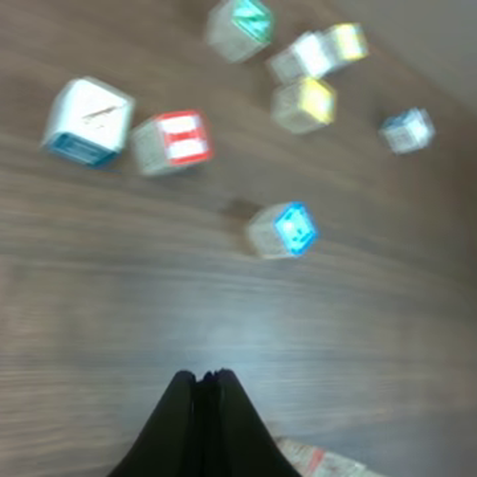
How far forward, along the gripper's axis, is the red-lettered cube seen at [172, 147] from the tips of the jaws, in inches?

The along-axis distance from the fingertips to the red-lettered cube seen at [172, 147] works out to 6.8 in.

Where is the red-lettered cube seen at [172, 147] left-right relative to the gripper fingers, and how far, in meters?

The off-center distance of the red-lettered cube seen at [172, 147] from the gripper centerline is 0.019 m left.

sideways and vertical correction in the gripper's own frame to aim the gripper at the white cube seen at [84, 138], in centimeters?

The in-plane displacement from the gripper axis to the white cube seen at [84, 138] amounts to 6.1 cm left and 2.4 cm up.

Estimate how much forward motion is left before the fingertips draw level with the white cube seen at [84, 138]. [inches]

Along where the gripper points, the separation between its tips and the white cube seen at [84, 138] is 5.6 in.

